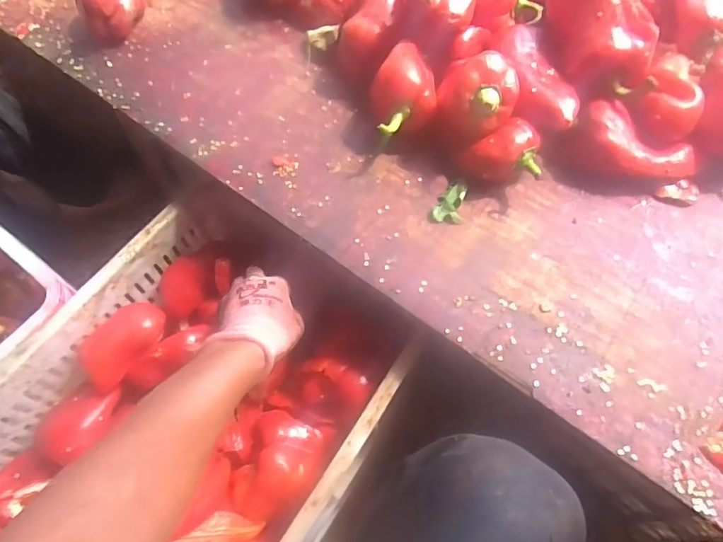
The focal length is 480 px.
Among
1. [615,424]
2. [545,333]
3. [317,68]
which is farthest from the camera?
[317,68]

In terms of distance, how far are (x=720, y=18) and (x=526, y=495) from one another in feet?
1.628

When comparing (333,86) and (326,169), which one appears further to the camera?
(333,86)

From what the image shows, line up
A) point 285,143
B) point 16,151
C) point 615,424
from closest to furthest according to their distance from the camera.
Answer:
1. point 615,424
2. point 285,143
3. point 16,151

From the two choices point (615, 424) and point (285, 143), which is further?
point (285, 143)

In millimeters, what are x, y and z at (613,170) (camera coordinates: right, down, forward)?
(256, -102, 491)

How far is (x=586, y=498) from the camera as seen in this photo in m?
0.655

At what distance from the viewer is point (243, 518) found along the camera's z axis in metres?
0.501

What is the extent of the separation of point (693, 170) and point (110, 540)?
1.938 feet

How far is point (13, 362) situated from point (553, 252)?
1.869 feet

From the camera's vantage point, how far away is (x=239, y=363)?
411 mm

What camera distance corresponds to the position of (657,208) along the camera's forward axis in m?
0.499

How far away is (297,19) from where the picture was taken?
0.657 meters

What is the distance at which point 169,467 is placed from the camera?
31.8 cm

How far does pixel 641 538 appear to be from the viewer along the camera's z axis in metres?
0.643

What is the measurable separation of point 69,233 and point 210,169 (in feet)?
1.813

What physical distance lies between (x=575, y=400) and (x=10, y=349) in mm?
564

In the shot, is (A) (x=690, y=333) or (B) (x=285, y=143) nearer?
(A) (x=690, y=333)

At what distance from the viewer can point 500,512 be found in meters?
0.289

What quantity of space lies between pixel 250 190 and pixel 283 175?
0.133 feet

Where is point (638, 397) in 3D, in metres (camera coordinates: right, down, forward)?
(0.232, 0.106, 0.405)

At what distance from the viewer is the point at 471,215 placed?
50.4cm

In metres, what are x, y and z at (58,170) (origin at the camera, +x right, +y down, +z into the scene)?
(-0.570, -0.190, 0.909)
